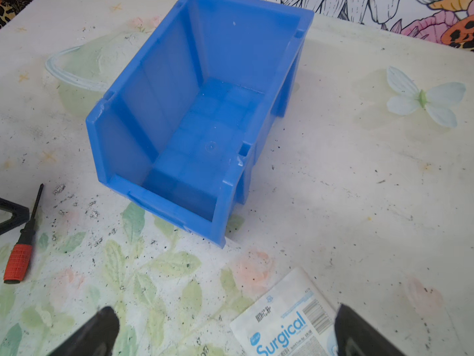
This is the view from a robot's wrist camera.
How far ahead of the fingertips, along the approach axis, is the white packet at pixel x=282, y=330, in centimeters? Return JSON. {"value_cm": 7.9}
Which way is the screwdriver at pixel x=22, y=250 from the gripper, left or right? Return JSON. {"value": "left"}
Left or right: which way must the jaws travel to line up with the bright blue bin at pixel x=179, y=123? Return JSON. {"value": "left"}
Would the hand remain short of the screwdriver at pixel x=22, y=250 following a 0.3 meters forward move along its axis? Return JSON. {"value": false}
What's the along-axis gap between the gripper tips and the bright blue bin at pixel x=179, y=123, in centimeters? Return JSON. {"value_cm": 27.5}
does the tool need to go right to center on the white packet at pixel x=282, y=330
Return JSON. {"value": true}
